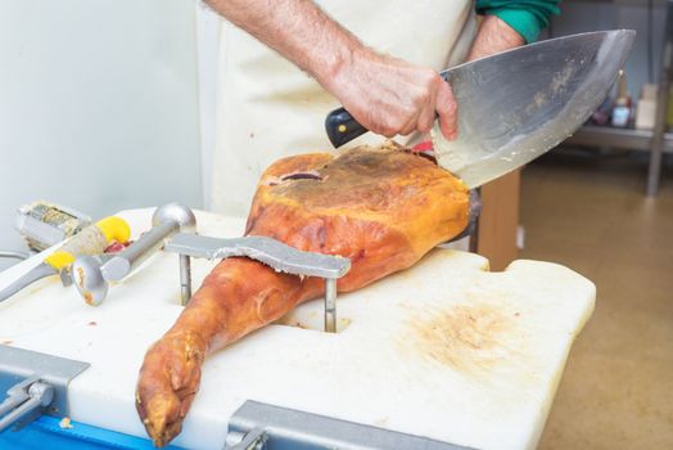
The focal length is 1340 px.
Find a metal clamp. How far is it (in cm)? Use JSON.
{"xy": [265, 256], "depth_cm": 146.3}
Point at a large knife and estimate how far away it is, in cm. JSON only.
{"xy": [518, 102], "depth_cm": 164.4}
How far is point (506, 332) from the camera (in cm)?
146.3
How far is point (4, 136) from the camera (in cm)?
186.0
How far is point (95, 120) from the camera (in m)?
2.050
